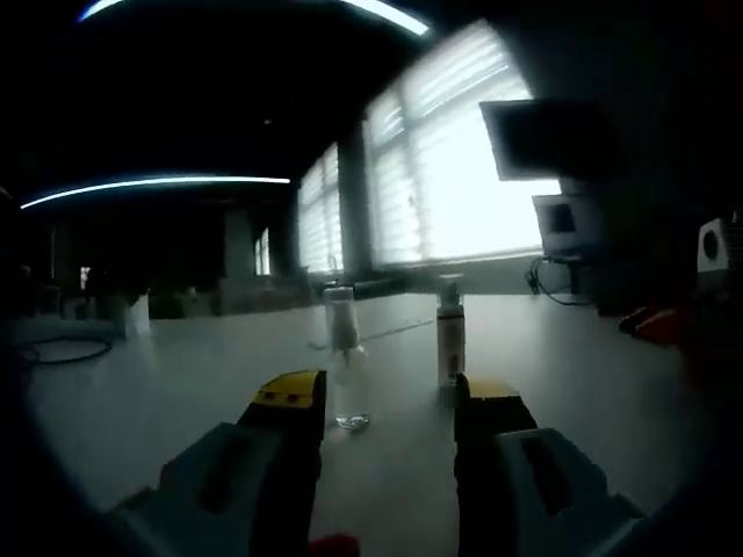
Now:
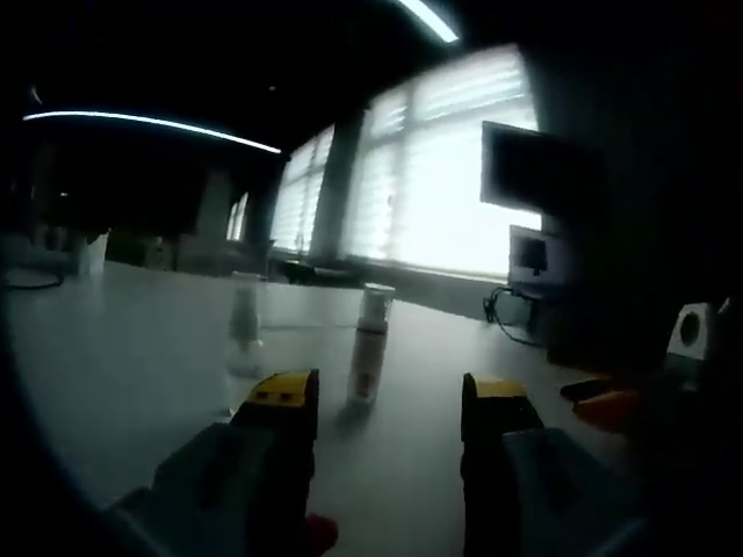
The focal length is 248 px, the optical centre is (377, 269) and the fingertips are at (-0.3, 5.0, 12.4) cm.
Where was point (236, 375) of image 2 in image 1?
[342, 384]
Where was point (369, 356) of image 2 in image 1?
[454, 339]
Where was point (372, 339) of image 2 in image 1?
[453, 323]
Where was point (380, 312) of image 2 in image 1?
[454, 299]
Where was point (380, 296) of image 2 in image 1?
[452, 284]
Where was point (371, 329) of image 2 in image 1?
[451, 315]
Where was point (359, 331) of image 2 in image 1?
[440, 319]
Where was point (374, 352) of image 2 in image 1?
[457, 334]
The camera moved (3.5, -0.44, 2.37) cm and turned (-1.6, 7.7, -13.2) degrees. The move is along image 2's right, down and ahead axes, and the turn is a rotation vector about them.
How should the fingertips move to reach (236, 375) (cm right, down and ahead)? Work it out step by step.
Match in image 1: (342, 384)
Lens distortion: too large to triangulate
Depth by eye: about 15.1 cm
Right of the camera: about -10.6 cm
Down from the camera: about 7.9 cm
Offset = (right, down, depth) - fingertips = (-10.6, 7.9, 15.1) - (-0.3, 5.0, 12.4) = (-10.3, 2.9, 2.7) cm
Is that point where the fingertips would close? no
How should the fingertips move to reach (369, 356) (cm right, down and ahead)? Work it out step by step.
Match in image 1: (454, 339)
Lens distortion: too large to triangulate
Depth by eye: about 21.3 cm
Right of the camera: about -0.7 cm
Down from the camera: about 7.8 cm
Offset = (right, down, depth) - fingertips = (-0.7, 7.8, 21.3) - (-0.3, 5.0, 12.4) = (-0.4, 2.8, 8.9) cm
Is that point where the fingertips would close? no
